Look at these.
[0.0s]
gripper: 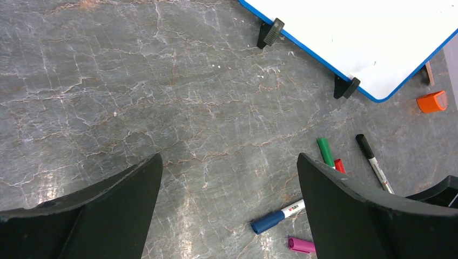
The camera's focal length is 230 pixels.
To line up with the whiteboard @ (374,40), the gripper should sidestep right.
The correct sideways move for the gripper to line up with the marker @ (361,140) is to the right.
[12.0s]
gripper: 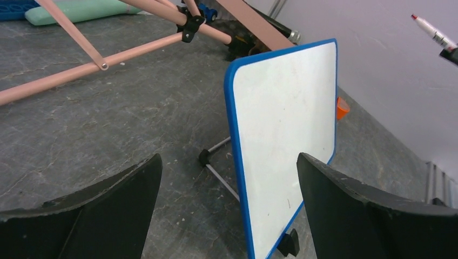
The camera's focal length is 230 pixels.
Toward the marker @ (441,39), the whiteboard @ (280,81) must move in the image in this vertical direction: up.
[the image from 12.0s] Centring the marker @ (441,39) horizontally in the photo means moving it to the left.
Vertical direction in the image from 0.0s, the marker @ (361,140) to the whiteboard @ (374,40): up.
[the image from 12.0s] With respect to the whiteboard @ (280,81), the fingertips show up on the left side of the frame.
